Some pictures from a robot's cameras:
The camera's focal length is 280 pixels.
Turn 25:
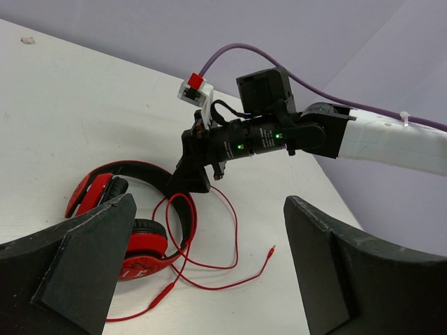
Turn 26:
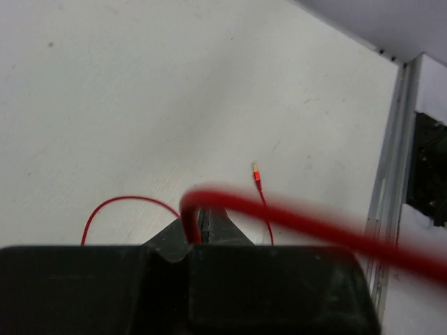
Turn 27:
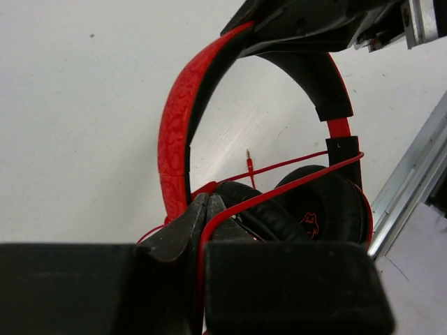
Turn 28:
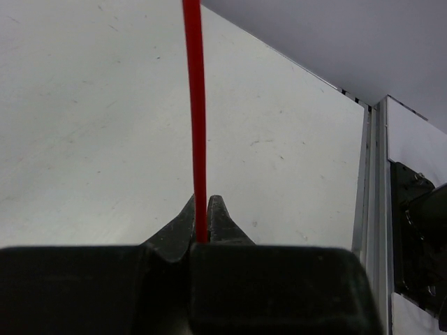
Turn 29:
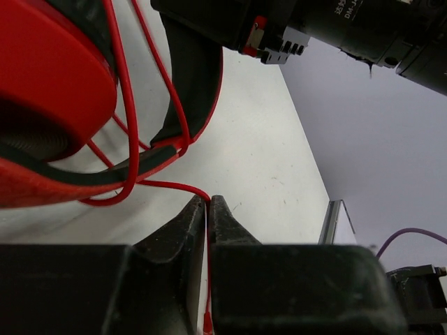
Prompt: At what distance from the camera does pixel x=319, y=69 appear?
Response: 22.2in.

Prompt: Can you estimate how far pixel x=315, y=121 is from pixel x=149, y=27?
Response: 18.3in.

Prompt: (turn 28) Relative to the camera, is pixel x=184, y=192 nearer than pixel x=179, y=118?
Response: Yes.

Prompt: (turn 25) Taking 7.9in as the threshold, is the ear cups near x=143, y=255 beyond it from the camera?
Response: Yes.

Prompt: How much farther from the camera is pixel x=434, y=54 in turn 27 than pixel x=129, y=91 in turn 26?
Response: 2.3in.

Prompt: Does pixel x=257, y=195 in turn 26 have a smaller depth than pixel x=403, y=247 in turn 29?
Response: Yes.

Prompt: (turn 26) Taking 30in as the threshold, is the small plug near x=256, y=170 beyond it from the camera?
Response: No.

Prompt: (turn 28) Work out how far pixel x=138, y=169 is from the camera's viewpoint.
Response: 9.7in.

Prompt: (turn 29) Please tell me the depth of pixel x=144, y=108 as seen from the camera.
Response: 7.7in.

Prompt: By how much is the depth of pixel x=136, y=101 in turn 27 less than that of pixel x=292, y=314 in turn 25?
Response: 2.5in.

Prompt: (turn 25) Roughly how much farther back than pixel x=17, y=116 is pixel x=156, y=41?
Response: 10.6in.

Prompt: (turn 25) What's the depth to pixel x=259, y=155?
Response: 29.5in.

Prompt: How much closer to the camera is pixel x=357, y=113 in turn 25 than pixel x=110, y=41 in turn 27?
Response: 2.8in.

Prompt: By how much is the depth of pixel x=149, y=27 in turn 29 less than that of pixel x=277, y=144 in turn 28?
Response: 4.4in.

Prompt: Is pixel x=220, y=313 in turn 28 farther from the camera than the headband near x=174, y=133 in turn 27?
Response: No.

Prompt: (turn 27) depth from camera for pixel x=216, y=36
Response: 16.5in.

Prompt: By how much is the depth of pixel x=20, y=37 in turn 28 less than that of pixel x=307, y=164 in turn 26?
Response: 3.9in.

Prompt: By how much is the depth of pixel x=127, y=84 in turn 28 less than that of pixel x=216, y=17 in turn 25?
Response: 15.6in.

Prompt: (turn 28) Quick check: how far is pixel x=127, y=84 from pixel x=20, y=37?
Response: 4.5in.

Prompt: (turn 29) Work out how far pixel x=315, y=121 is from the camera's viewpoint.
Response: 23.7in.

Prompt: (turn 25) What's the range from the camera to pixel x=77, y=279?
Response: 3.6in.

